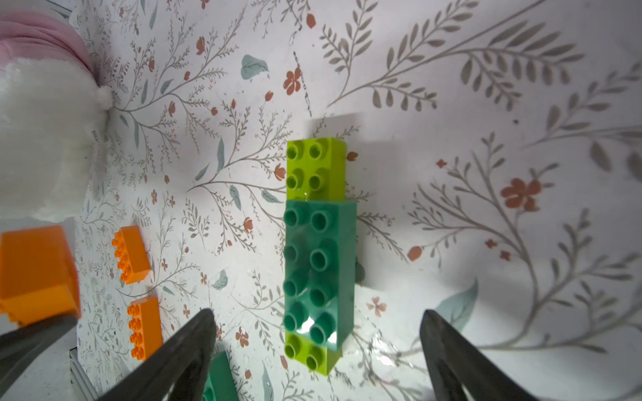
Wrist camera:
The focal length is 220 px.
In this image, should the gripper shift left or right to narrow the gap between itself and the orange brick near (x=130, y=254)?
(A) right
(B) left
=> (B)
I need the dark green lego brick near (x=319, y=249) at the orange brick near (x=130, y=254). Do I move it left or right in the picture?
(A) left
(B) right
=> (A)
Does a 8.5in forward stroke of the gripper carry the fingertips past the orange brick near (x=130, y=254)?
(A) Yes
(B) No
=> (A)
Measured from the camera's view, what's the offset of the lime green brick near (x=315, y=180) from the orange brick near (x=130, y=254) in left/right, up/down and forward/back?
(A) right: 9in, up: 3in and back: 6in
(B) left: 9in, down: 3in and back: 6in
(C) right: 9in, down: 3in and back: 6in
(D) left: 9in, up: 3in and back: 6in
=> (A)
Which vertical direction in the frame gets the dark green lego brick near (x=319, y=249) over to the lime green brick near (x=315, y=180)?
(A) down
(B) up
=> (B)
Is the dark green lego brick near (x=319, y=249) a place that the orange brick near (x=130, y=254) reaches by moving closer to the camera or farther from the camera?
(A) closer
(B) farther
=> (A)
